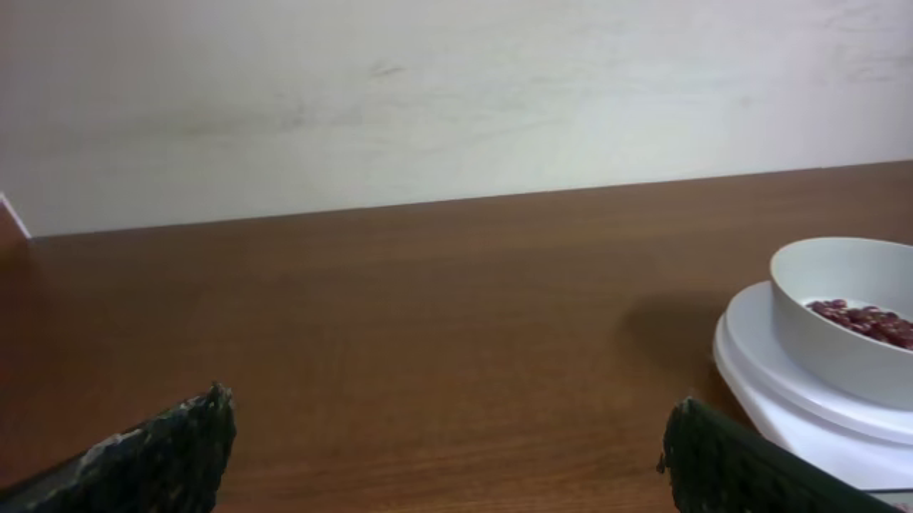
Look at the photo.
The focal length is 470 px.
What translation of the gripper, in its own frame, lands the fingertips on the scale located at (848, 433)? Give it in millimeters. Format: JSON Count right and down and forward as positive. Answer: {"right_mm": 210, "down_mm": 121, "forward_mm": 109}
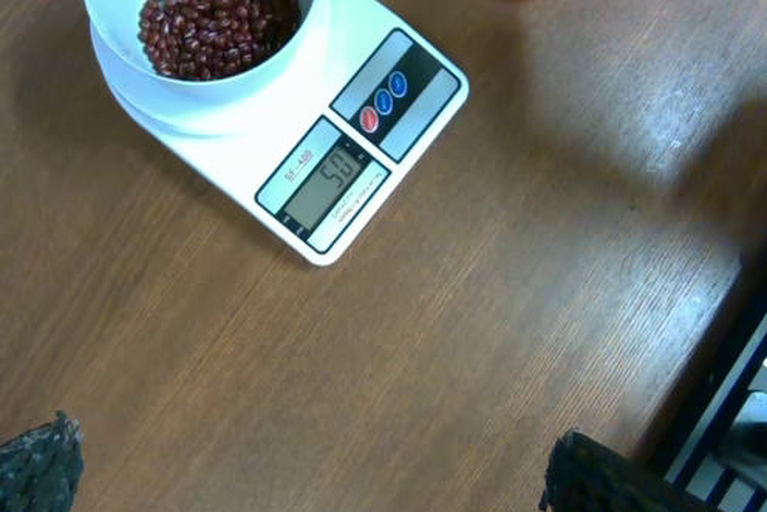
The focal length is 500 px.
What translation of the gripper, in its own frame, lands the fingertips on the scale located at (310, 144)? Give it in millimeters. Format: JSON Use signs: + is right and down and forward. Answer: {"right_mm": -8, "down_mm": -11, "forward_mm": 239}
